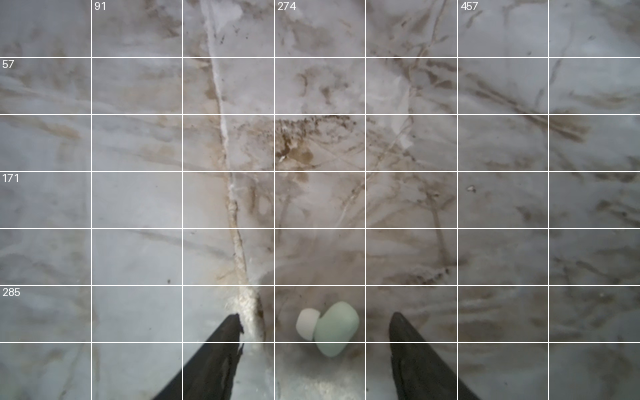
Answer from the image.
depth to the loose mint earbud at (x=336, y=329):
9.4 centimeters
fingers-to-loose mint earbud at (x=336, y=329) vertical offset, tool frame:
0.1 centimeters down
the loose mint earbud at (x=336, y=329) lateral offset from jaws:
1.0 centimeters right
